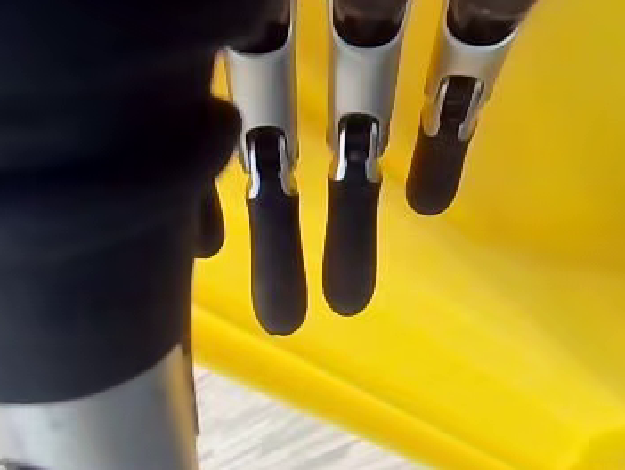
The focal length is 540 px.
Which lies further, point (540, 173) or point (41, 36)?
point (540, 173)

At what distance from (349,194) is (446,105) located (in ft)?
0.087

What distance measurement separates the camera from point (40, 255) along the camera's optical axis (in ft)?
0.163

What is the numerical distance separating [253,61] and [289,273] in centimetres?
5.0

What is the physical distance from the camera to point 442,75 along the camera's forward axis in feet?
0.359

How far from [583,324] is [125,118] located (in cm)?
16.5

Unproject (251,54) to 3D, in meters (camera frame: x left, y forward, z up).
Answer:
(0.011, 0.100, 0.032)

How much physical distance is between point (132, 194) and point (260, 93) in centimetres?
6.0

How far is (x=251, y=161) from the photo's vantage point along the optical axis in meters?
0.115

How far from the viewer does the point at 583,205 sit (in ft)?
0.512

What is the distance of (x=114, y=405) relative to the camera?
6.0 centimetres

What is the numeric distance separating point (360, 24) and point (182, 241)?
0.180 ft

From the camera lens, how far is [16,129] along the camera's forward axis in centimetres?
4.7

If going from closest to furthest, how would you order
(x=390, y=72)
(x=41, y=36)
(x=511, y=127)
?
(x=41, y=36) < (x=390, y=72) < (x=511, y=127)

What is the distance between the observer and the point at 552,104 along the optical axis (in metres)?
0.144

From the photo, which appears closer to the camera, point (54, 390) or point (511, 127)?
point (54, 390)

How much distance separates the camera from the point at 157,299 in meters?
0.061

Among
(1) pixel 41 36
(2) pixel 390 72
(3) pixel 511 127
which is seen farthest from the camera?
(3) pixel 511 127

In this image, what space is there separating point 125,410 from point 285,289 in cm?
7.1

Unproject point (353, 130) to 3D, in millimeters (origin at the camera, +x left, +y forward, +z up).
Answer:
(-8, 116, 22)

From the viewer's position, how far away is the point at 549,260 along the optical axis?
0.164 m

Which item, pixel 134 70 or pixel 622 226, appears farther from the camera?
pixel 622 226

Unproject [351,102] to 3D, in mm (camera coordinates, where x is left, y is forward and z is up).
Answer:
(-8, 112, 27)
